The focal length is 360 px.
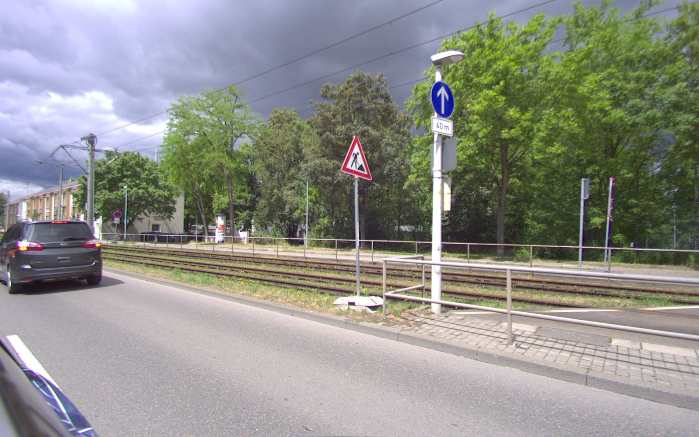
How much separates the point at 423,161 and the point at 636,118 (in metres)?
9.01

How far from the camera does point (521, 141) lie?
17.4 m

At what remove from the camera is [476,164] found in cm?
2080

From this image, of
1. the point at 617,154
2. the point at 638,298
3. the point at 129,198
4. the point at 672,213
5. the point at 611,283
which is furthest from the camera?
the point at 129,198

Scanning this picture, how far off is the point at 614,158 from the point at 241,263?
57.7 feet

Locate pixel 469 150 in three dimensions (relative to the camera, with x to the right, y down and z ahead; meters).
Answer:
(5.96, -3.06, 17.26)

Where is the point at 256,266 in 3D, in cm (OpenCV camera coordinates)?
(-364, 197, 1516)

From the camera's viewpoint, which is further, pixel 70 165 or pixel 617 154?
pixel 70 165

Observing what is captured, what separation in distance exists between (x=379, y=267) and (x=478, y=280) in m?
3.72

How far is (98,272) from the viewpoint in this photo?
8.27 meters

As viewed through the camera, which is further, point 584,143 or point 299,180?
point 299,180

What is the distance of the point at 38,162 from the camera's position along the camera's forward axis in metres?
24.4

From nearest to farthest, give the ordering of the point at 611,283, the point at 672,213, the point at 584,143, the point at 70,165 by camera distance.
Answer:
the point at 611,283 < the point at 584,143 < the point at 672,213 < the point at 70,165

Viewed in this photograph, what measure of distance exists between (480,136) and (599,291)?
406 inches

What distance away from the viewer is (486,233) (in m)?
28.8

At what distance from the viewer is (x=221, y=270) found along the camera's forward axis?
1376cm

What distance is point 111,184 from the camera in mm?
46585

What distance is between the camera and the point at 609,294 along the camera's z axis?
322 inches

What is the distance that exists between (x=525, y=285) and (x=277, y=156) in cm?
3058

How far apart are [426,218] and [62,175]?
177 feet

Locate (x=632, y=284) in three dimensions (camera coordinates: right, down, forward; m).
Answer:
(7.87, 1.78, 9.91)

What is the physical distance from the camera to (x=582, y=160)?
60.4 feet
